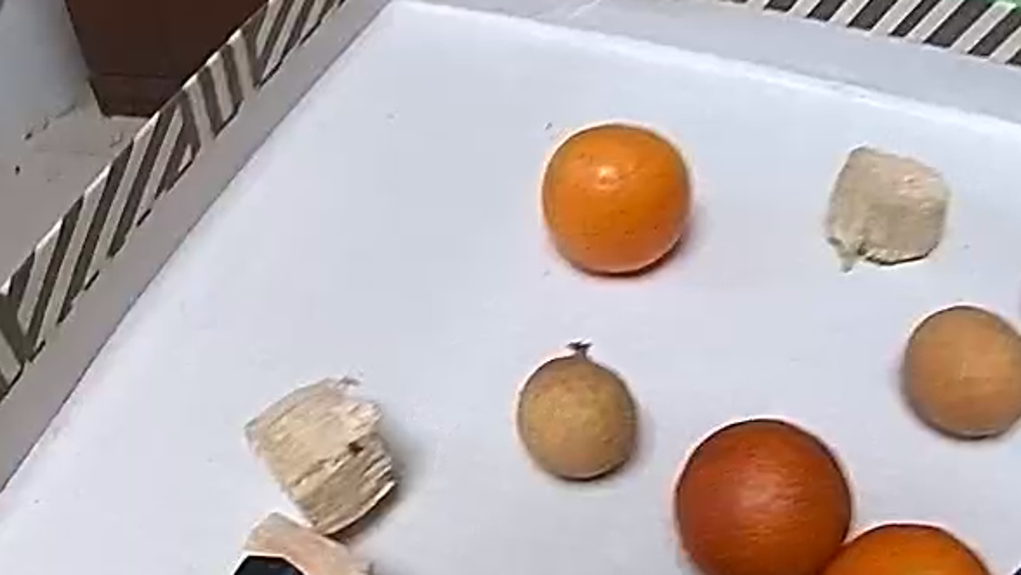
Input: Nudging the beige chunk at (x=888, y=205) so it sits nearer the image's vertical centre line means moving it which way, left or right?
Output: left
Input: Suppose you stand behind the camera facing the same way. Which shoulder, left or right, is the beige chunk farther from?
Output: left
